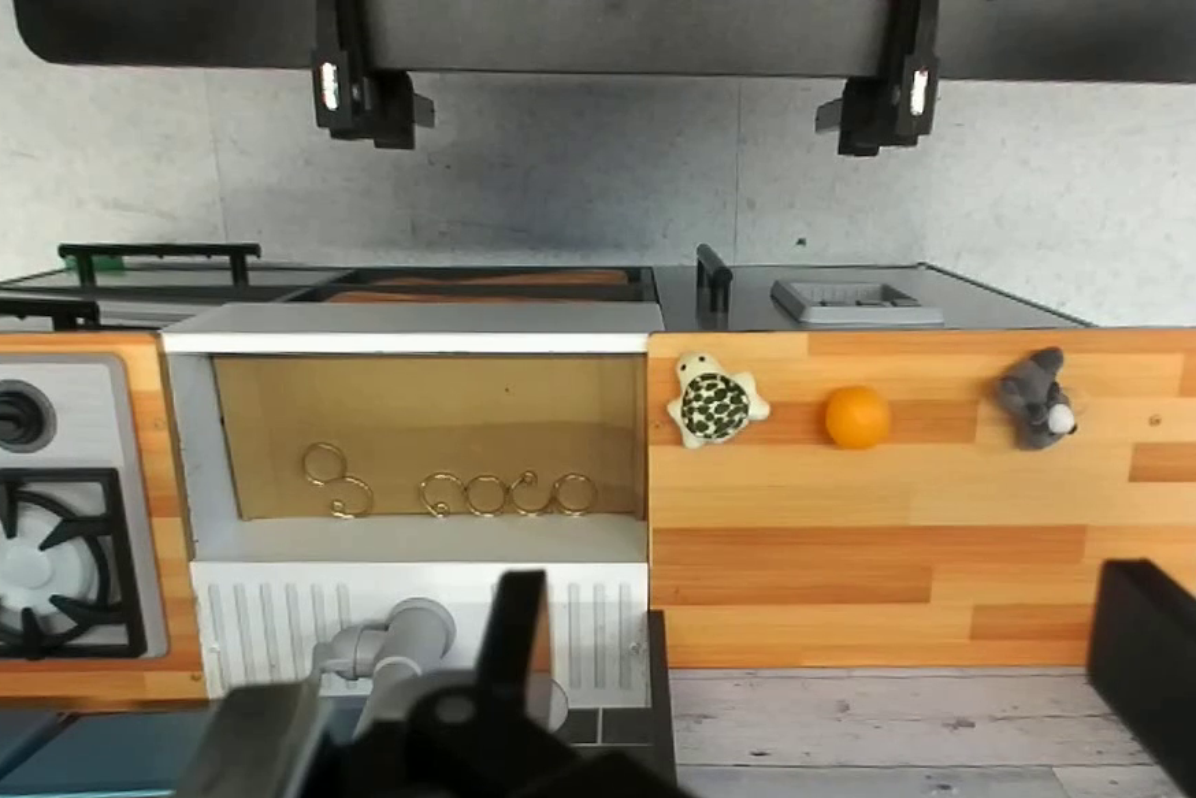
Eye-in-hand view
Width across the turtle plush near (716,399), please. Approximately 6.2 cm
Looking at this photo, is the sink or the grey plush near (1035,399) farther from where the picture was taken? The sink
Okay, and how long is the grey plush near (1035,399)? Approximately 6.1 cm
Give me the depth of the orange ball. Approximately 66.1 cm
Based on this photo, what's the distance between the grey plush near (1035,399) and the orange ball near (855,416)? Approximately 11.5 cm
